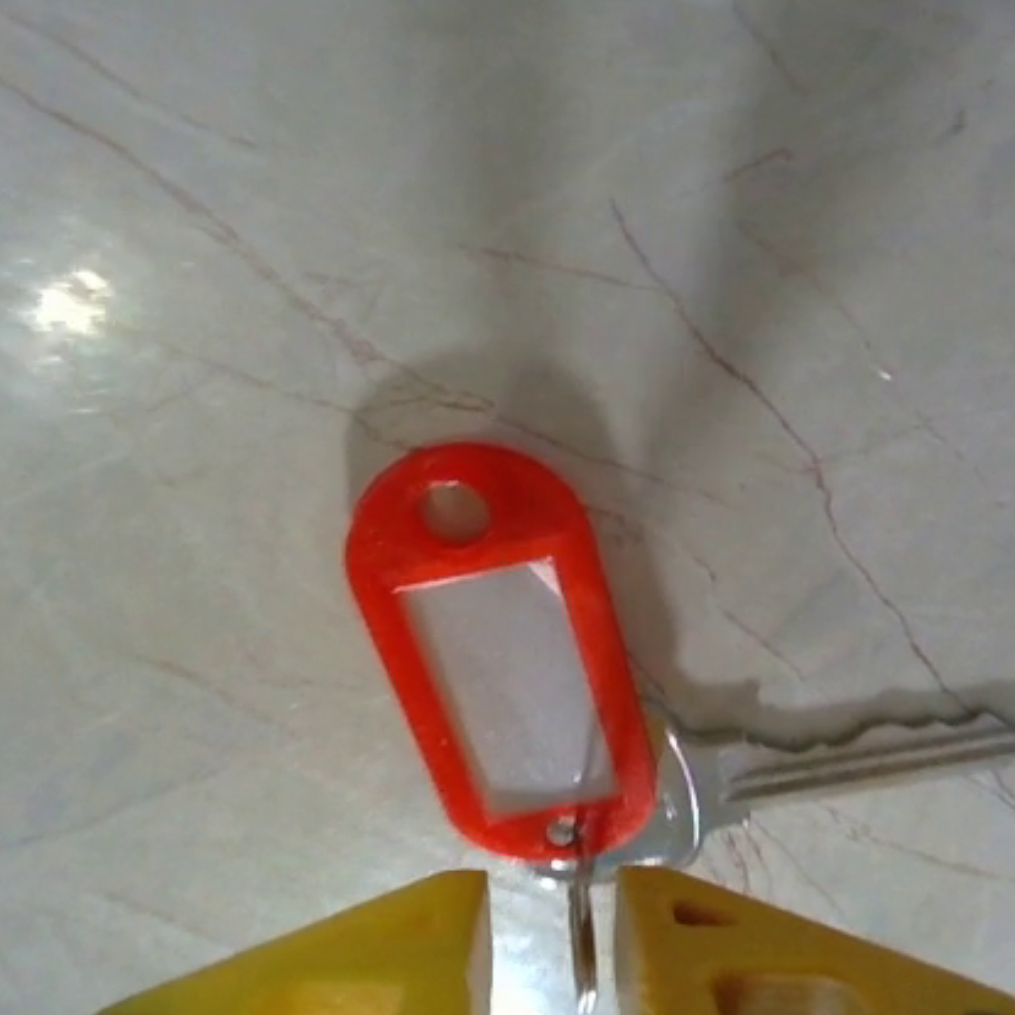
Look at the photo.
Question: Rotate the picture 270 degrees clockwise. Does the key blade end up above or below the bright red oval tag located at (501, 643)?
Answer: above

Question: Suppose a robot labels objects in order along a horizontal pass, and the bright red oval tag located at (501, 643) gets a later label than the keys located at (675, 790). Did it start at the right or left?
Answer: right

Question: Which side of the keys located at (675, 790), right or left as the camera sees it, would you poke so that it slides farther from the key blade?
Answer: right

